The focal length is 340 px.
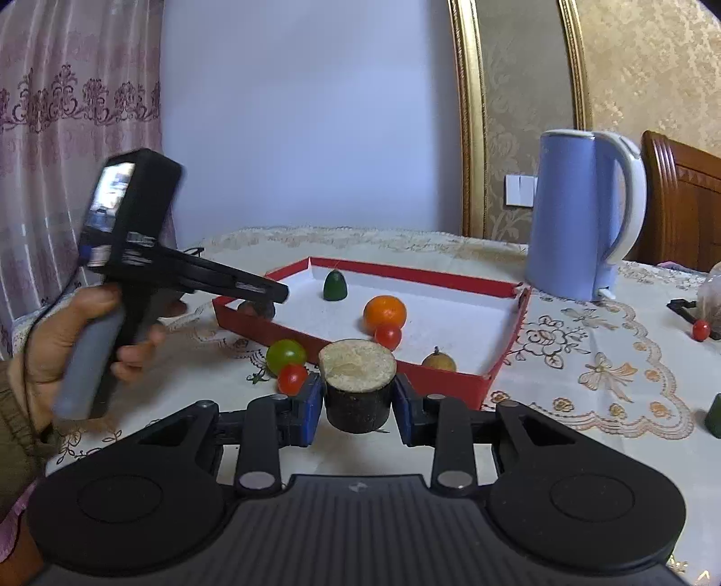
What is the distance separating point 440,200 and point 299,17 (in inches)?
33.85

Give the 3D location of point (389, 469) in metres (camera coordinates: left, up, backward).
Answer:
(-0.020, -0.105, -0.191)

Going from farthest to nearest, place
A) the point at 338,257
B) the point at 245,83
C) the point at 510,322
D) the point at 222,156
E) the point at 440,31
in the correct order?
the point at 222,156
the point at 245,83
the point at 440,31
the point at 338,257
the point at 510,322

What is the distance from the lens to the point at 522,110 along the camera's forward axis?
2.536 ft

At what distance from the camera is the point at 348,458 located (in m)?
0.20

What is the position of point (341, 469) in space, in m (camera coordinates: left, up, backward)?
(0.010, -0.105, -0.193)

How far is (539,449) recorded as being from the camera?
0.198ft

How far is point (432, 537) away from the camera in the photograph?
0.04m

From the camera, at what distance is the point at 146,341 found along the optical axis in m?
0.20

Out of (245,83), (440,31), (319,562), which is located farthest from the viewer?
(245,83)

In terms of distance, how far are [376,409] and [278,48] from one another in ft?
4.29

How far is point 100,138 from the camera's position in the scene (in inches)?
36.57

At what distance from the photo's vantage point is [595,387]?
0.23 metres

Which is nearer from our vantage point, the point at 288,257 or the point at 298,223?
the point at 288,257

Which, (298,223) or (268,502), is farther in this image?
(298,223)

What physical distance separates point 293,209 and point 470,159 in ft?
2.12

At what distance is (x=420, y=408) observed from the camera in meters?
0.10

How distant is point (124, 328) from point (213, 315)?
0.23m

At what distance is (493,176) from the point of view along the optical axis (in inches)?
34.42

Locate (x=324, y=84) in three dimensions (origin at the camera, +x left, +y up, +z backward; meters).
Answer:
(0.112, 0.740, -0.976)

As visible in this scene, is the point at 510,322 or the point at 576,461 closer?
the point at 576,461

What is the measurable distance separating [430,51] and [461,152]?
378 millimetres

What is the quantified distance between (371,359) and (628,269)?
645 mm
